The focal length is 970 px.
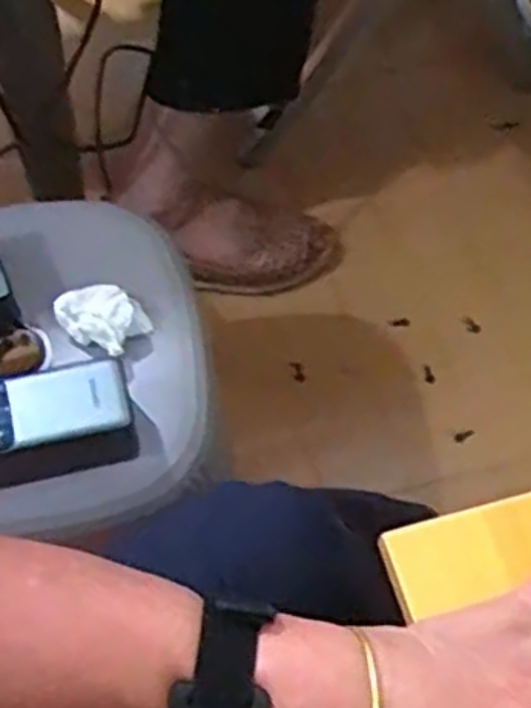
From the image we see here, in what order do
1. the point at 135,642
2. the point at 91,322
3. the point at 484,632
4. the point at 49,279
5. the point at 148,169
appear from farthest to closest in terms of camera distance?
the point at 148,169, the point at 49,279, the point at 91,322, the point at 484,632, the point at 135,642

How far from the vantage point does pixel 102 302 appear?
0.627 m

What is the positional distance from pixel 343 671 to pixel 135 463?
0.302 m

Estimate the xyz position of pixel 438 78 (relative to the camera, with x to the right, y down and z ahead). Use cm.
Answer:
(18.2, -29.1, 107.1)

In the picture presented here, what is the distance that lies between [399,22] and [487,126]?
184 millimetres

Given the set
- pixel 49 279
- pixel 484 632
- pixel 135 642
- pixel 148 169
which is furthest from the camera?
pixel 148 169

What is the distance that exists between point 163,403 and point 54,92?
1.152 feet

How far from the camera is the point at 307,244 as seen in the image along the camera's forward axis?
979mm

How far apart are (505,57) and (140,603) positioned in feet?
2.974

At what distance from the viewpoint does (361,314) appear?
0.974 meters

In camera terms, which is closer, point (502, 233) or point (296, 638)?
point (296, 638)

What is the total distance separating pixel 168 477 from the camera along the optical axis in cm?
62.4

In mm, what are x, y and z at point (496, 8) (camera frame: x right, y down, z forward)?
(235, -351, 1040)

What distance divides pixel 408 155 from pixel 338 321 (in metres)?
0.258

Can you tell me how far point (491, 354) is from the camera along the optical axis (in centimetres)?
99.4

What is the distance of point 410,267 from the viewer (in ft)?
3.253

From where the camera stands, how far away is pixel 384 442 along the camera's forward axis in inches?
37.58

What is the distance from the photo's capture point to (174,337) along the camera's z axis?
25.58 inches

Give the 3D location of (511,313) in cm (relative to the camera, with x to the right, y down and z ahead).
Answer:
(25.2, -4.0, 101.6)

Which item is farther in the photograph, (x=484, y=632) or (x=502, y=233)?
(x=502, y=233)

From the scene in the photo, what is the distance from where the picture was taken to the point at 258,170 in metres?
1.026

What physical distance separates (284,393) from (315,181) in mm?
265

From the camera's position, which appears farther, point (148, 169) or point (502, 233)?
point (502, 233)
